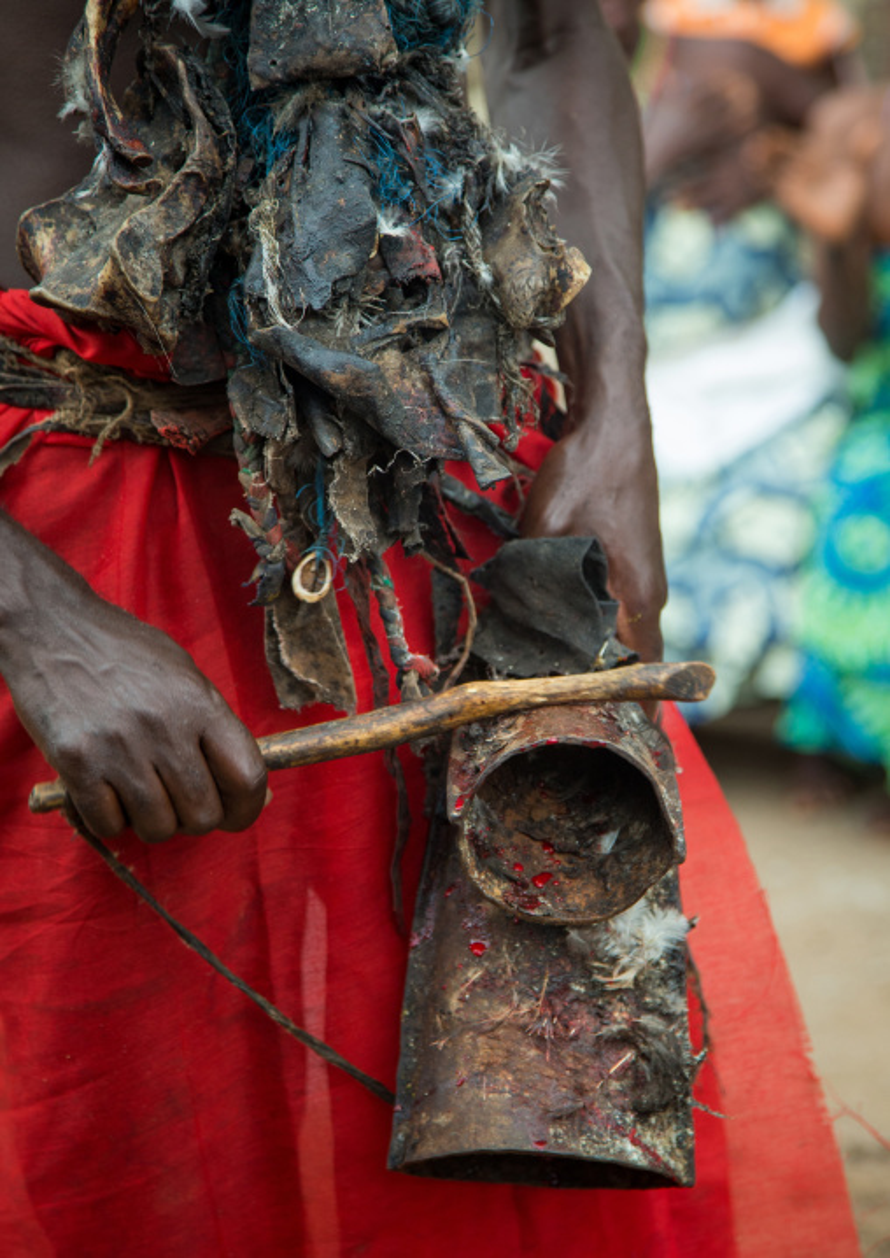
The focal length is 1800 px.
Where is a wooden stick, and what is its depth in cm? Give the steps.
Location: (459, 712)
Opposite edges: (28, 801), (712, 670)
Size in pixels = √((712 − 28)² + (801 − 670)²) = 696 px
Actual size ≈ 33.0 cm
Distance = focal length × actual size / size in pixels = 1800 × 33.0 / 696 = 85.3 cm
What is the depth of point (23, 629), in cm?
83.0
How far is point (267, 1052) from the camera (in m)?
0.95
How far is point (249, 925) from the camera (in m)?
0.95
